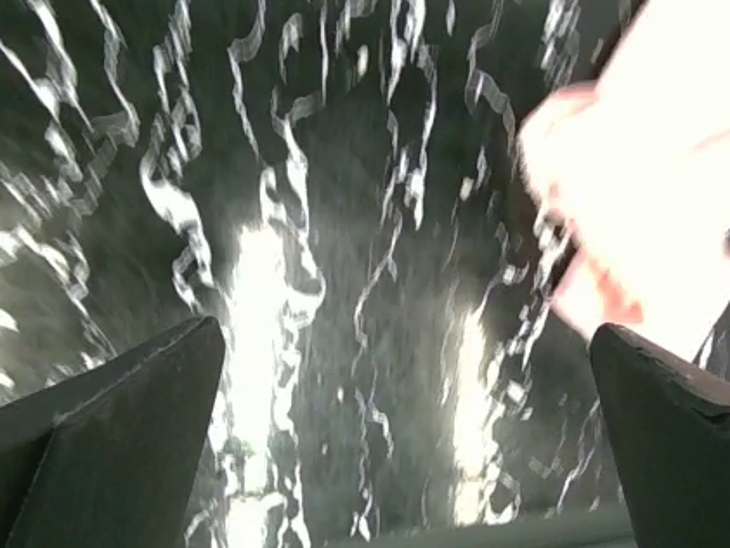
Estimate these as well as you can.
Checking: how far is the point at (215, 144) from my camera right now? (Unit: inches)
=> The camera is 13 inches from the point at (215, 144).
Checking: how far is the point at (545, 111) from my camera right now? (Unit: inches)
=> The camera is 15 inches from the point at (545, 111).
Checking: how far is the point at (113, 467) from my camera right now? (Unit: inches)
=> The camera is 4 inches from the point at (113, 467).
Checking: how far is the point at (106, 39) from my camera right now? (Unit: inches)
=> The camera is 12 inches from the point at (106, 39).
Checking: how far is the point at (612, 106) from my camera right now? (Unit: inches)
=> The camera is 16 inches from the point at (612, 106).
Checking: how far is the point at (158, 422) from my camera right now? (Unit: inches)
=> The camera is 5 inches from the point at (158, 422).
